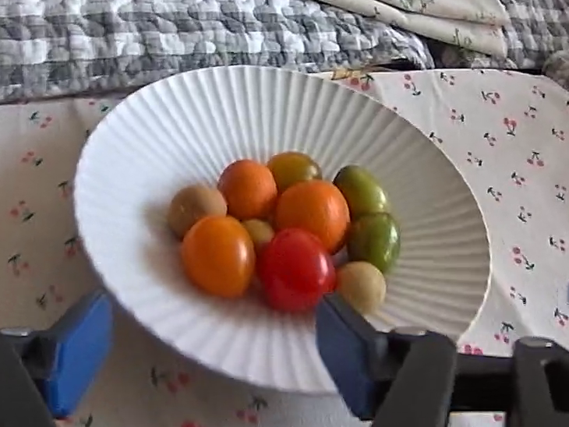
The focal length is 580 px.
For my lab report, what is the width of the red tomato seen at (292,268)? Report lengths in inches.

1.3 inches.

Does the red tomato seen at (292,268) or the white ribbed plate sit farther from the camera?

The white ribbed plate.

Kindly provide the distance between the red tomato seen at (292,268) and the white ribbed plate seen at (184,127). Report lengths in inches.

4.5 inches.

